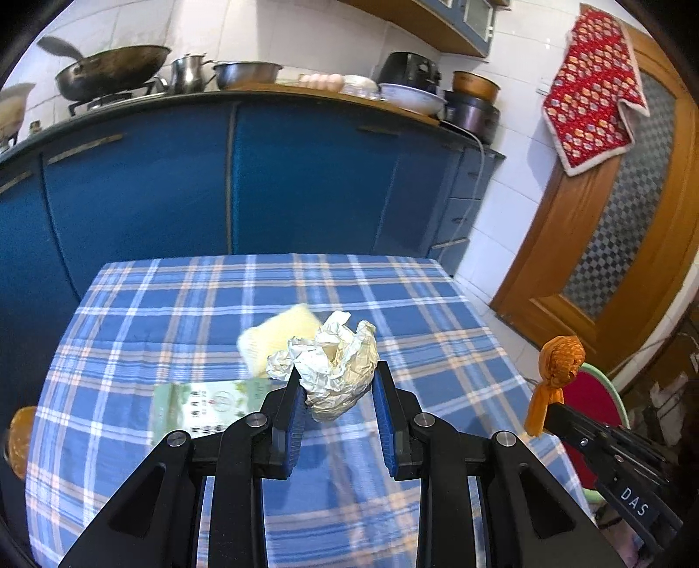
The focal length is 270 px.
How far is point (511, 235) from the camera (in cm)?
117.0
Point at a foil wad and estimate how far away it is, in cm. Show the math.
Location: (336, 363)
Opposite edges: (309, 339), (364, 392)
Span in pixels = √((364 − 309)² + (392 − 339)²) = 76 px
True span ≈ 3.3 cm
Depth = focal length × true span / span in pixels = 270 × 3.3 / 76 = 11.7 cm
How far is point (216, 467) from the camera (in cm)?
5.5
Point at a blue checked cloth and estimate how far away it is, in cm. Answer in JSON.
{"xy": [149, 322], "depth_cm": 24.8}
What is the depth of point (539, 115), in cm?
78.4
